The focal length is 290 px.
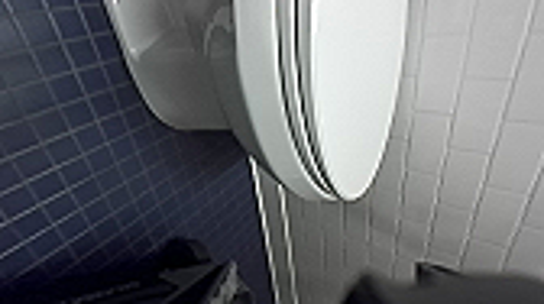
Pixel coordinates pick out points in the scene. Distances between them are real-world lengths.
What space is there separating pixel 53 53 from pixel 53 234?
332 mm

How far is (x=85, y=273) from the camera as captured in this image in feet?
1.99

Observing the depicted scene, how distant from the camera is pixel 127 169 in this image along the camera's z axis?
644 mm

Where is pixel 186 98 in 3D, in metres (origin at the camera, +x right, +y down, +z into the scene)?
(-0.164, -0.123, 0.582)

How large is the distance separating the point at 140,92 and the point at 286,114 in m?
0.41

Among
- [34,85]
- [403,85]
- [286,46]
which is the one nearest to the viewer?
[286,46]

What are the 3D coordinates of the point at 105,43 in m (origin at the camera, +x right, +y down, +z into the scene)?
(-0.317, -0.227, 0.562)

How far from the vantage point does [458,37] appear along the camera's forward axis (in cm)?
54.8

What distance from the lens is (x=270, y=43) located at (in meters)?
0.33

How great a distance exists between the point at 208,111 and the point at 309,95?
0.29 meters

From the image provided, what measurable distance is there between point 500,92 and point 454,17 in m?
0.16

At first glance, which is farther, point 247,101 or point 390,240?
point 390,240

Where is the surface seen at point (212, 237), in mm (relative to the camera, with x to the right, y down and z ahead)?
(-176, 244, 910)

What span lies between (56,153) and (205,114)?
281 millimetres

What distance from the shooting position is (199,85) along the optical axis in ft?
1.76

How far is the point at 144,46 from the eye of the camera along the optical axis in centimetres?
59.5

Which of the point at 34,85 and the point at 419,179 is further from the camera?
the point at 419,179

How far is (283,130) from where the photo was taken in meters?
0.38

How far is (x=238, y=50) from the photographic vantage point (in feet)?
1.11

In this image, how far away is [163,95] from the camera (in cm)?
60.7

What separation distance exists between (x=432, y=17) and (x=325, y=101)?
0.37 m

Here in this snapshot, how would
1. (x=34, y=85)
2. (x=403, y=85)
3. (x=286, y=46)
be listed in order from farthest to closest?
(x=403, y=85), (x=34, y=85), (x=286, y=46)
